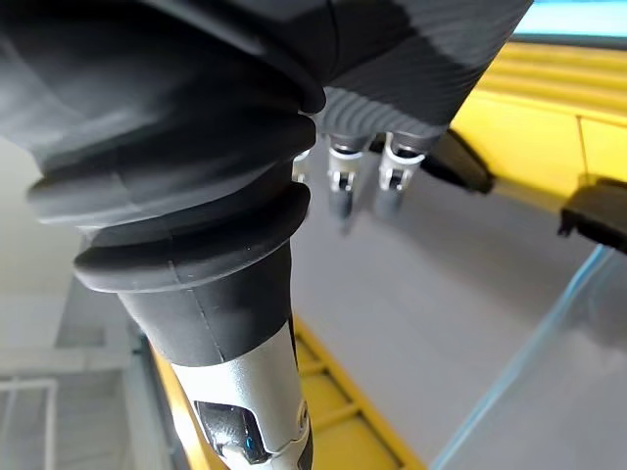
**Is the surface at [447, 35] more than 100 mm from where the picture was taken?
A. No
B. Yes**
A. No

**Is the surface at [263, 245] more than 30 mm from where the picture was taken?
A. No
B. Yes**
B. Yes

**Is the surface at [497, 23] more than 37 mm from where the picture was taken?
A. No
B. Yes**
B. Yes

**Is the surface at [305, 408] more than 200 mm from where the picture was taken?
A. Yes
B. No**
B. No

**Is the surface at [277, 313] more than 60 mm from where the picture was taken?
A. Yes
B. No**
A. Yes

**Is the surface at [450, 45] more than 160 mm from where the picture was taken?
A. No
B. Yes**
A. No

